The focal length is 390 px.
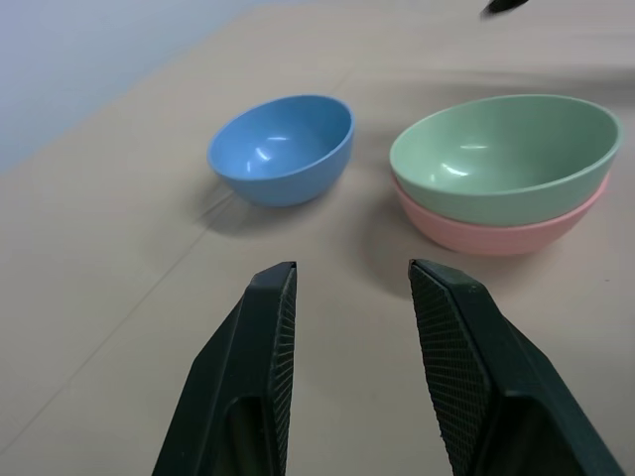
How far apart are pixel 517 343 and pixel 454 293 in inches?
0.56

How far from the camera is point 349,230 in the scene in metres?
0.318

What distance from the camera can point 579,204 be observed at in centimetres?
22.4

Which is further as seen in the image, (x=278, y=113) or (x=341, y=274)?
(x=278, y=113)

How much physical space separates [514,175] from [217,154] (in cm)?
25.5

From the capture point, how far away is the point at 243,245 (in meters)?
0.339

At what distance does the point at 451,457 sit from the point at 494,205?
0.576 feet

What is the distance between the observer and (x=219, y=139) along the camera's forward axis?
14.69 inches

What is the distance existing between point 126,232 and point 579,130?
1.302ft

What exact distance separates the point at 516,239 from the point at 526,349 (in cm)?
19.0

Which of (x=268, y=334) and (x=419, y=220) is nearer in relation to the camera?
(x=268, y=334)

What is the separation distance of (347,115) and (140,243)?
229 mm

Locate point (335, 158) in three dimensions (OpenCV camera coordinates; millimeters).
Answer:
(15, -68, 328)

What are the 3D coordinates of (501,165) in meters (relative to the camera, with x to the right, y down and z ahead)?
(0.146, -0.059, 0.311)

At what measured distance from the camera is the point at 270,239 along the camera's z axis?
33.5 centimetres

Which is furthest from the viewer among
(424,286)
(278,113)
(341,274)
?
(278,113)

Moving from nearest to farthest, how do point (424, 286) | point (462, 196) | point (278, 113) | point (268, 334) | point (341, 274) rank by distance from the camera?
point (268, 334), point (424, 286), point (462, 196), point (341, 274), point (278, 113)

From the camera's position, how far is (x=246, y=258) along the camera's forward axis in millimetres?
326

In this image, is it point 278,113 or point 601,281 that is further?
point 278,113

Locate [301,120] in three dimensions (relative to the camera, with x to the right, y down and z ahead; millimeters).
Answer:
(-17, -122, 402)

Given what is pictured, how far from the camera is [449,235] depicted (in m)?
0.251

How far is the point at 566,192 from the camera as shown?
211mm

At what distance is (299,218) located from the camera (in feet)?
1.128
